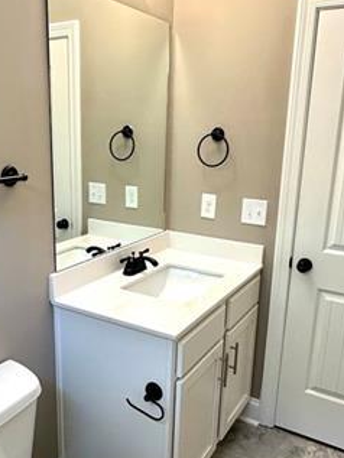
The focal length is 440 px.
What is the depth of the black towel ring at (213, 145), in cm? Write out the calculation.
Edges: (213, 127), (213, 169)
Actual size ≈ 19.8 cm
Size in the image = 169 - 127 = 42 px
Depth = focal length * actual size / size in the image = 440 * 19.8 / 42 = 207.4 cm
